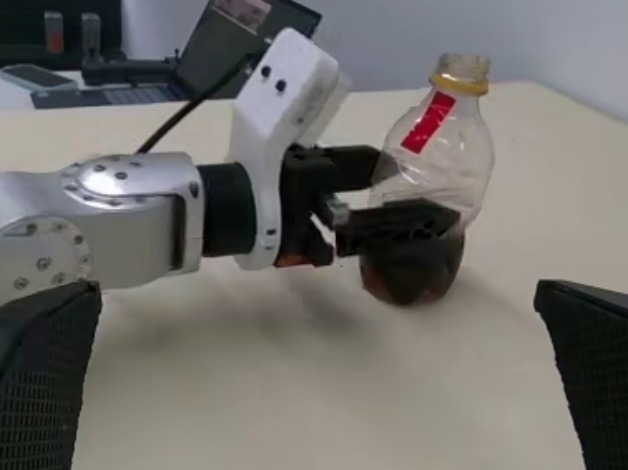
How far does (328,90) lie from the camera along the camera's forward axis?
29.6cm

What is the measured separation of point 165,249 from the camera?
0.30m

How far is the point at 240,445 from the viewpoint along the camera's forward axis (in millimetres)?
283

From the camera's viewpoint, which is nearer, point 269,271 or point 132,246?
point 132,246

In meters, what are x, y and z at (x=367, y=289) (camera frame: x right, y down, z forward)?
(0.031, 0.033, 0.397)

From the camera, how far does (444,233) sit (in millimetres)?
365

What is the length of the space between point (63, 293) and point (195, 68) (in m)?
0.90

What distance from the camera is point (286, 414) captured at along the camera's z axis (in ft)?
1.00

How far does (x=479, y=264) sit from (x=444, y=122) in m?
0.14

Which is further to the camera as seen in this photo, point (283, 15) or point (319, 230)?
point (283, 15)

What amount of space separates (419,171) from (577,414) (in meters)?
0.26

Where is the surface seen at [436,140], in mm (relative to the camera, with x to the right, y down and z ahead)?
(61, -48, 340)

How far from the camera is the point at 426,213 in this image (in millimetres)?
351

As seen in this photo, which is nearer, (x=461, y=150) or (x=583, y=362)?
(x=583, y=362)

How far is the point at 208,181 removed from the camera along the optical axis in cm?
30.7

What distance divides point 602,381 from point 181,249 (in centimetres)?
23.6

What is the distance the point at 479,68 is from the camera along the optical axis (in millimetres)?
335

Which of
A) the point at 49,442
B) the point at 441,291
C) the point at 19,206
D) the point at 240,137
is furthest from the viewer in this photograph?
the point at 441,291

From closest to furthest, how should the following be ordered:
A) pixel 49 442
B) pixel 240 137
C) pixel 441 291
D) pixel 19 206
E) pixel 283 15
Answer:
pixel 49 442, pixel 19 206, pixel 240 137, pixel 441 291, pixel 283 15

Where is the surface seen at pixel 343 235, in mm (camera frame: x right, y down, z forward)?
(14, 0, 336)

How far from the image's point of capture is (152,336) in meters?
0.33

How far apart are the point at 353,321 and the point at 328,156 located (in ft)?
0.31

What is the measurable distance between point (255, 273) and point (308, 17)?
0.51 metres
